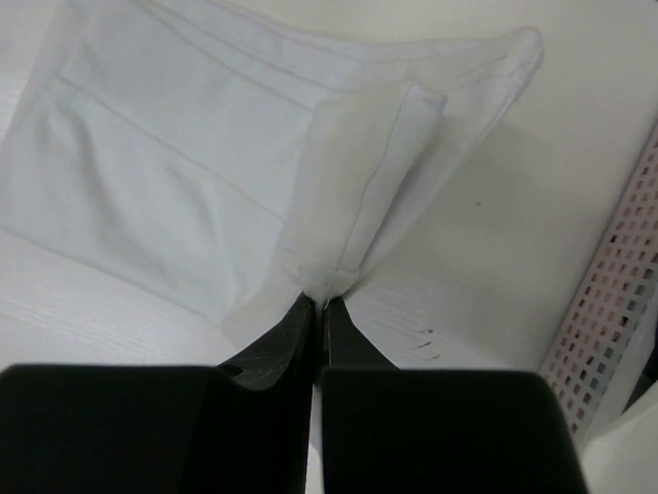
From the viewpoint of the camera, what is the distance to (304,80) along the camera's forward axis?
0.266 meters

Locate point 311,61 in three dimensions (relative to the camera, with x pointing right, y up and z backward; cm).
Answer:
(-1.8, 12.0, -26.4)

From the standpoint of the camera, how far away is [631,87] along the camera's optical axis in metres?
0.295

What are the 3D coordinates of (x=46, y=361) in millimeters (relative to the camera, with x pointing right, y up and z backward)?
(-200, -81, -274)

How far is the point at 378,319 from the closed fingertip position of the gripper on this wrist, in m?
0.159

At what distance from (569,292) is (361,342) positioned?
28.3 cm

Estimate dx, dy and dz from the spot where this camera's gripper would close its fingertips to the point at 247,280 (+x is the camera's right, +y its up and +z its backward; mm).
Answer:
(-58, -6, -133)

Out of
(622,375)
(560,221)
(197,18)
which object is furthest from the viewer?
(560,221)

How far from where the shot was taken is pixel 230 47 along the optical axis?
257 millimetres

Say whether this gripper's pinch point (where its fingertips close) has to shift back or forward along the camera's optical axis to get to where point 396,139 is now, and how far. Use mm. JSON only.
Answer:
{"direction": "forward", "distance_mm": 50}

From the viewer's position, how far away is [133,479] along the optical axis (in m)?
0.029

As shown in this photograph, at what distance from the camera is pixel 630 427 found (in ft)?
0.579

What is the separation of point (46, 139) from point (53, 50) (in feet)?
0.176

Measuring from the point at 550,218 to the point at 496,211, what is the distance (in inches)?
1.77

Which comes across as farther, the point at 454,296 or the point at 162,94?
the point at 454,296

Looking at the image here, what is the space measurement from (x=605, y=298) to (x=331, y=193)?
0.666ft

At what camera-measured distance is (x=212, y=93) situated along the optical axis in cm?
26.0

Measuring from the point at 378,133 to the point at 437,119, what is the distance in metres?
0.030

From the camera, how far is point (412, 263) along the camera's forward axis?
0.972 ft

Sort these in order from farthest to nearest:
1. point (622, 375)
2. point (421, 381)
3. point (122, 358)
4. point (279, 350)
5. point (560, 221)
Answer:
point (560, 221) → point (122, 358) → point (622, 375) → point (279, 350) → point (421, 381)

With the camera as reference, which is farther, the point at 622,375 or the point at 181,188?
the point at 181,188

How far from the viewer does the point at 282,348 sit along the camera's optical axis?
0.088 m

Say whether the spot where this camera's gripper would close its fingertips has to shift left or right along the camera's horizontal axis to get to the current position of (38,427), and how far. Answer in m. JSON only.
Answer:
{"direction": "left", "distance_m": 0.017}

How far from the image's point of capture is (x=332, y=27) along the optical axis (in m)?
0.263

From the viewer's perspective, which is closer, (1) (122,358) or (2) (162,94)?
(2) (162,94)

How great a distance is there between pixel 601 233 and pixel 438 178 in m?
0.180

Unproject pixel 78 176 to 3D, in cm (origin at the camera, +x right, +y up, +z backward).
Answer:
(-16.7, 4.4, -25.8)
